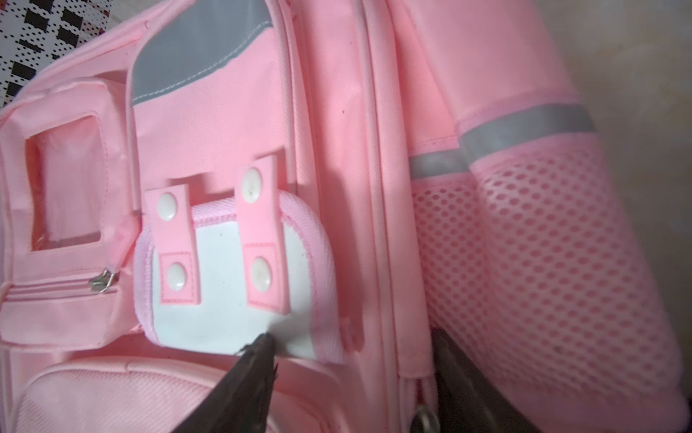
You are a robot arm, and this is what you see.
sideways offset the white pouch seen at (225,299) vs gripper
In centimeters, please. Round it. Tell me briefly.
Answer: 5 cm left, more or less.
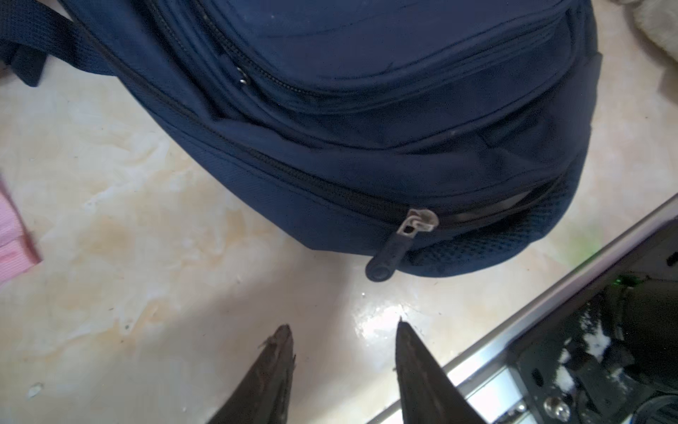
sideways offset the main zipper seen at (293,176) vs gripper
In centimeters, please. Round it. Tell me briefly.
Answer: 2 cm left, more or less.
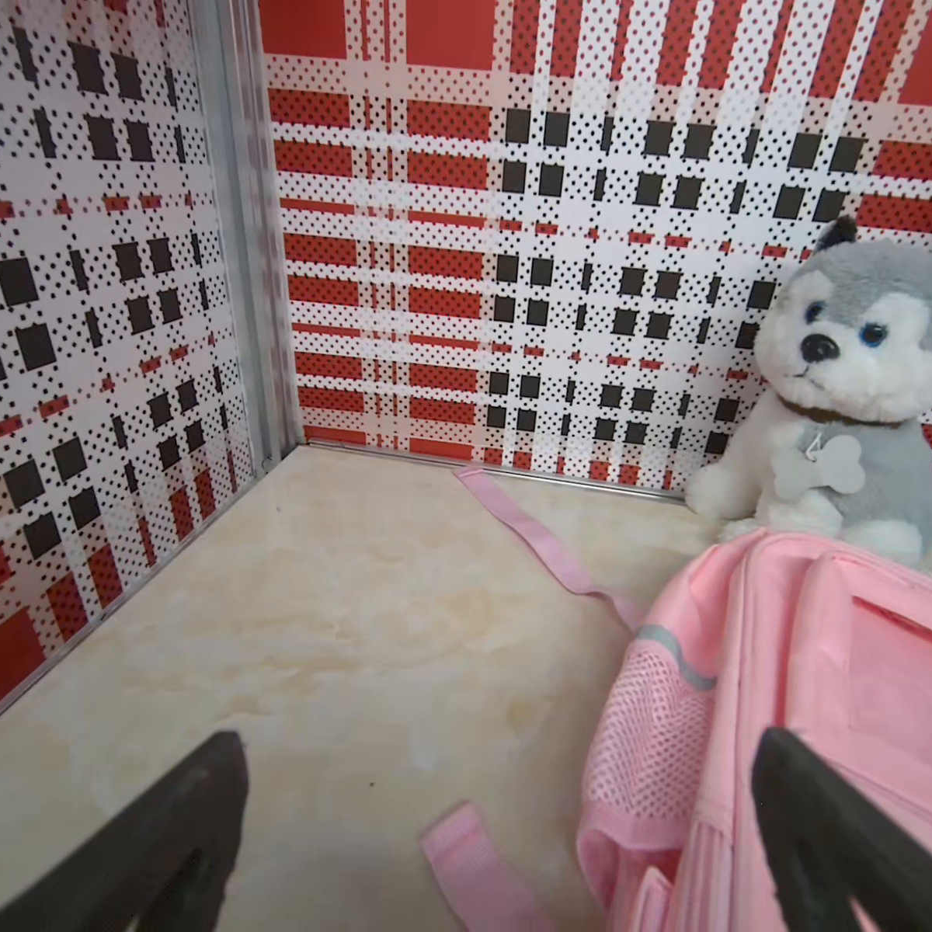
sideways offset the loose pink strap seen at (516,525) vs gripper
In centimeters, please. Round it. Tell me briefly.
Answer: 2 cm right, more or less.
